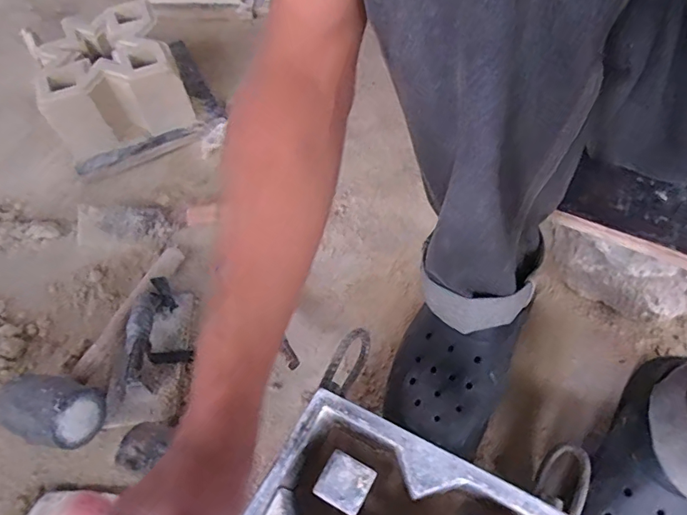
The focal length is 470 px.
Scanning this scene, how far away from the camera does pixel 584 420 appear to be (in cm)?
47.6

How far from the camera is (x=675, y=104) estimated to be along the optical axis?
1.149 feet

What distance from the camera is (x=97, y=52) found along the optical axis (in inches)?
31.66

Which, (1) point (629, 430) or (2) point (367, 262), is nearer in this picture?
(1) point (629, 430)

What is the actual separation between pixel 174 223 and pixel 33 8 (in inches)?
28.98

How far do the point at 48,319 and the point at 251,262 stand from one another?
50.3cm

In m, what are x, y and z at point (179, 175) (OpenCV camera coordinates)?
(-0.264, -0.127, 0.794)

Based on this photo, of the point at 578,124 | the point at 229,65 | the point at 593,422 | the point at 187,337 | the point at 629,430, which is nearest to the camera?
the point at 578,124

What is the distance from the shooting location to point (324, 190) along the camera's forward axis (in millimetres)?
323

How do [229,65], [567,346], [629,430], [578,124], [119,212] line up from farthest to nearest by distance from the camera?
[229,65] > [119,212] > [567,346] > [629,430] > [578,124]

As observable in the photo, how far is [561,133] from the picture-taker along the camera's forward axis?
0.944 feet

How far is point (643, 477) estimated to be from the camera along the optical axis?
0.373 m

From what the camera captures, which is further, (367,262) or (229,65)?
(229,65)

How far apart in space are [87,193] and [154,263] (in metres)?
0.189

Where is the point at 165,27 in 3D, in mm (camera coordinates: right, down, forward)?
(-331, -424, 952)

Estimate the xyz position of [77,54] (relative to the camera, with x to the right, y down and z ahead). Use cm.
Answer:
(-41.0, -31.0, 79.0)

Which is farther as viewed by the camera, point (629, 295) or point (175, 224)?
point (175, 224)

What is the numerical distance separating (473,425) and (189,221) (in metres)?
0.475

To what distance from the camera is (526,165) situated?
1.045 feet

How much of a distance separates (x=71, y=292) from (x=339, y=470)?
494 millimetres

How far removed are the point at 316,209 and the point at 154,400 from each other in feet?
1.215

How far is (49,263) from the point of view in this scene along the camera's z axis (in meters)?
0.703

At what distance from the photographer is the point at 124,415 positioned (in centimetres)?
54.3
